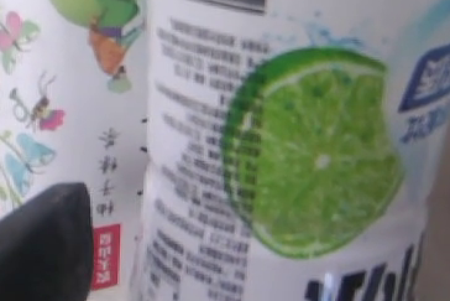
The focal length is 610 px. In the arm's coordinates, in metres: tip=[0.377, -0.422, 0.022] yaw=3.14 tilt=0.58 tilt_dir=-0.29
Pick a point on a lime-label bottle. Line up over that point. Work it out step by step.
Lime-label bottle: pixel (314, 159)
Where the gripper would land: (308, 230)
Offset right in the image ≈ 0.011 m
Offset up in the image ≈ 0.022 m
Image right, in the arm's axes = (cos(yaw), sin(yaw)) = (cos(3.14), sin(3.14)) = (-1.000, 0.002)
Image up, in the arm's axes = (-sin(yaw), cos(yaw)) = (-0.002, -1.000)
Move = offset right × image right + offset up × image up = 0.011 × (-1.000, 0.002) + 0.022 × (-0.002, -1.000) = (-0.011, -0.022) m
Target = tip + move = (0.377, -0.422) + (-0.011, -0.022) = (0.366, -0.444) m
Length of the move = √((-0.011)² + (-0.022)²) = 0.025 m
Lined up before moving (within 0.02 m)? 0.025 ≥ 0.02, so no
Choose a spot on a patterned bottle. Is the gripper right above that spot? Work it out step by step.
Patterned bottle: pixel (16, 9)
Where the gripper would land: (308, 230)
Offset right in the image ≈ -0.061 m
Offset up in the image ≈ 0.041 m
Image right, in the arm's axes = (cos(yaw), sin(yaw)) = (cos(3.14), sin(3.14)) = (-1.000, 0.002)
Image up, in the arm's axes = (-sin(yaw), cos(yaw)) = (-0.002, -1.000)
Move = offset right × image right + offset up × image up = -0.061 × (-1.000, 0.002) + 0.041 × (-0.002, -1.000) = (0.061, -0.041) m
Target = tip + move = (0.377, -0.422) + (0.061, -0.041) = (0.438, -0.463) m
Length of the move = √(0.061² + (-0.041)²) = 0.073 m
Lined up (within 0.02 m)? 0.073 ≥ 0.02, so no
